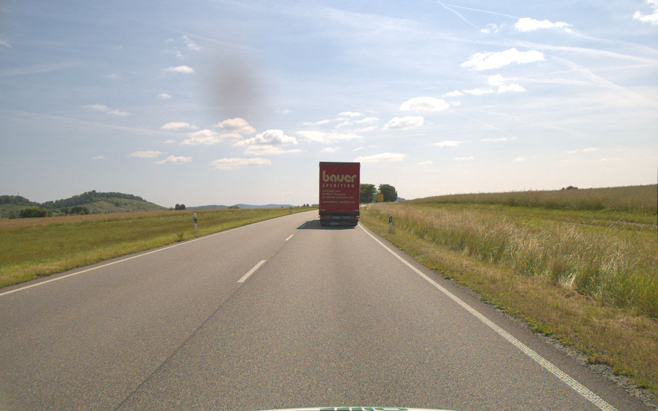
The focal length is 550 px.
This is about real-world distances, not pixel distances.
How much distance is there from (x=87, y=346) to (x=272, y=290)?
3.98m

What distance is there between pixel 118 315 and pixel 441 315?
4.42 m

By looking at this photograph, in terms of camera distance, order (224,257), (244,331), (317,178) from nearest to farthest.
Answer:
(244,331)
(224,257)
(317,178)

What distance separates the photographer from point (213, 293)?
367 inches

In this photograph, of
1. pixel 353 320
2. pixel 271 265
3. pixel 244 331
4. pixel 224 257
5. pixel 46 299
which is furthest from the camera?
pixel 224 257

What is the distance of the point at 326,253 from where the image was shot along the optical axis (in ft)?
55.8

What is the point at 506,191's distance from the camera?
161ft

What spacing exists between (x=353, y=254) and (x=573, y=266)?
22.7 feet

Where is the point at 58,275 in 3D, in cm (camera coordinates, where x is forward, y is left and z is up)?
(1214, 605, -152)

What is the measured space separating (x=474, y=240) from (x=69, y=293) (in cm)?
1170

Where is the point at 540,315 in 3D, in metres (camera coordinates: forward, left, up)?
(7.73, -2.88, -1.52)

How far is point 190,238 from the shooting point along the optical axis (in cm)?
2427

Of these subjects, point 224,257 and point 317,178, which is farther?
point 317,178

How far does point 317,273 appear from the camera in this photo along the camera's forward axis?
475 inches

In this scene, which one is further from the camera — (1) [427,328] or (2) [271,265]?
(2) [271,265]

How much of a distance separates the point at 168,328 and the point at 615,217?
22495 mm

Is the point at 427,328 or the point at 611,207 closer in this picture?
the point at 427,328

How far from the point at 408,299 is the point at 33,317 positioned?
5.46 m

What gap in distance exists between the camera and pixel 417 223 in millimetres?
28224

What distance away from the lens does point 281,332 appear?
6535mm

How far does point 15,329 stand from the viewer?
6.84m

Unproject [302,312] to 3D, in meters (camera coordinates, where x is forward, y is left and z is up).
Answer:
(7.83, 0.45, -1.48)

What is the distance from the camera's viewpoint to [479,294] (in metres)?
9.72
